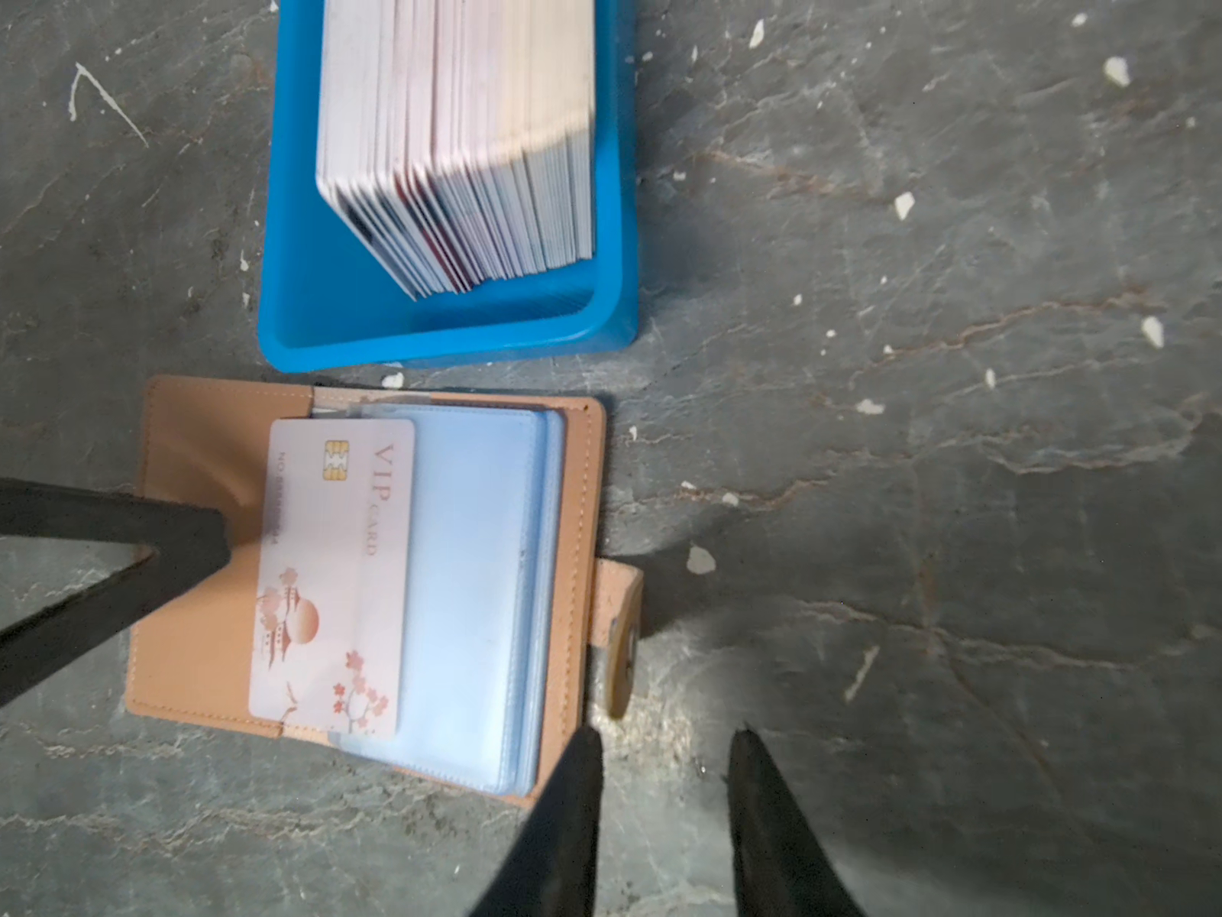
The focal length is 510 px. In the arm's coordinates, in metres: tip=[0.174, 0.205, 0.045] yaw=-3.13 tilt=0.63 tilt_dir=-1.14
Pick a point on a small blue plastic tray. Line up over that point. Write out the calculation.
Small blue plastic tray: pixel (338, 316)
Going straight down, the gripper lands at: (717, 687)
Offset right in the image ≈ -0.097 m
Offset up in the image ≈ 0.090 m
Image right, in the arm's axes = (cos(yaw), sin(yaw)) = (cos(-3.13), sin(-3.13)) = (-1.000, -0.012)
Image up, in the arm's axes = (-sin(yaw), cos(yaw)) = (0.012, -1.000)
Move = offset right × image right + offset up × image up = -0.097 × (-1.000, -0.012) + 0.090 × (0.012, -1.000) = (0.098, -0.089) m
New position = tip + move = (0.174, 0.205) + (0.098, -0.089) = (0.272, 0.116) m
Length of the move = √(0.098² + (-0.089)²) = 0.132 m
Lined up to begin with (within 0.02 m)? 0.132 ≥ 0.02, so no
